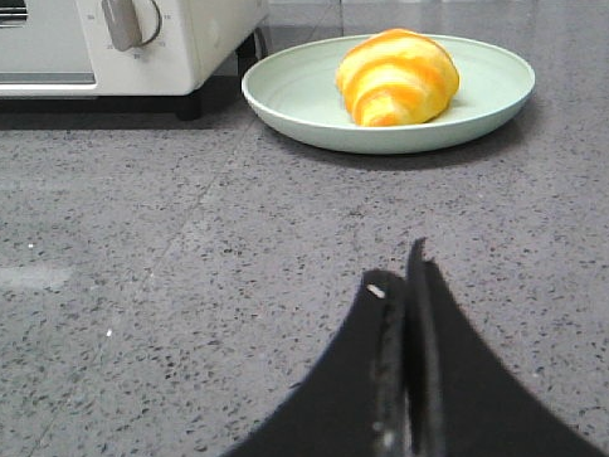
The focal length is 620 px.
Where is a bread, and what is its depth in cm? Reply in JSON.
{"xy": [396, 78], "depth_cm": 38.3}
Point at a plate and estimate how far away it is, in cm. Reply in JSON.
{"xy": [290, 90], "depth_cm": 45.2}
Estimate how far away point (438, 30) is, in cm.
62.9
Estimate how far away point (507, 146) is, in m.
0.380
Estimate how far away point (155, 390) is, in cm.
21.3
